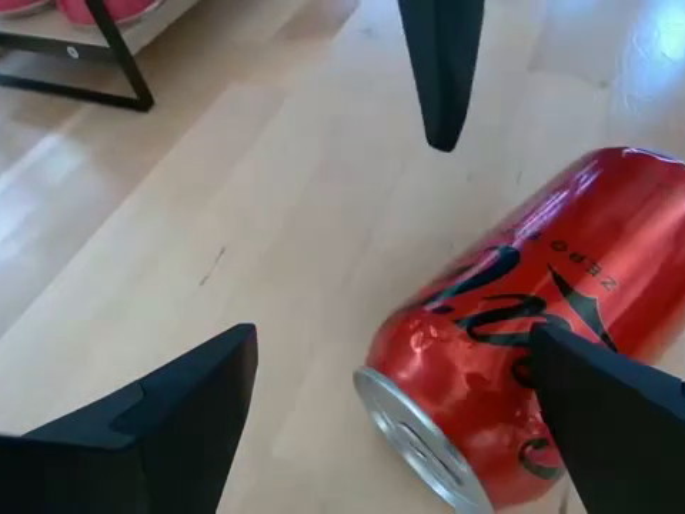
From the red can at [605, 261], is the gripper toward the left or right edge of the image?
left
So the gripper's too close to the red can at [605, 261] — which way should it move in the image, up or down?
down
